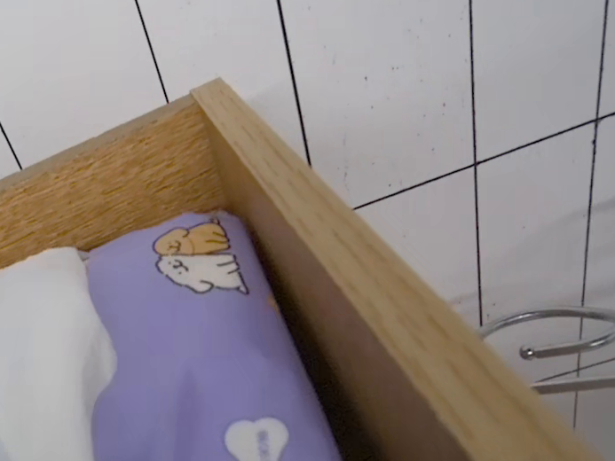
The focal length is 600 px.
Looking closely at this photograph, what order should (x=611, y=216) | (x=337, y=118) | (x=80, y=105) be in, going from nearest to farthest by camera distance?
(x=80, y=105), (x=337, y=118), (x=611, y=216)

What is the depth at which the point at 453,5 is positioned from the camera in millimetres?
318

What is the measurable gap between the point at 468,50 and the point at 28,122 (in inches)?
8.31

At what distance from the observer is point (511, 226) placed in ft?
1.25

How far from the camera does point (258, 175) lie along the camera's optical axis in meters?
0.15

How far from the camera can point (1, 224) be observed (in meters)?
0.19

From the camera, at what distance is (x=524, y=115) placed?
352mm

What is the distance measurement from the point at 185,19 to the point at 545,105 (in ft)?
0.60

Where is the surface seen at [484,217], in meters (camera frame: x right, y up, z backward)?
(0.089, 0.003, -0.373)

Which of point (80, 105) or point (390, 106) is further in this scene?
point (390, 106)

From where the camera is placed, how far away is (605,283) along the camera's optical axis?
1.365ft

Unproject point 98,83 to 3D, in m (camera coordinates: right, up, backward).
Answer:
(-0.100, 0.066, -0.280)

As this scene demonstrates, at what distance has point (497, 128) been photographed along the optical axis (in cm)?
35.1

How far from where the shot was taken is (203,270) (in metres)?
0.14

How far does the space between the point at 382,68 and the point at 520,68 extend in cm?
6.7

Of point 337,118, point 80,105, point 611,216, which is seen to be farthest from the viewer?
point 611,216

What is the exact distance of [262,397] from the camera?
0.11 metres

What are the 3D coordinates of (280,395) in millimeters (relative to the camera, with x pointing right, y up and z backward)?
(-5, -29, -113)

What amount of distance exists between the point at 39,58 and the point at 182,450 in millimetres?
224

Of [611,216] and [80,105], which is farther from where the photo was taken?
[611,216]

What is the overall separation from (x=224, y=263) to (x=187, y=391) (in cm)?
4.0

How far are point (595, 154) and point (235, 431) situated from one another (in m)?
0.31
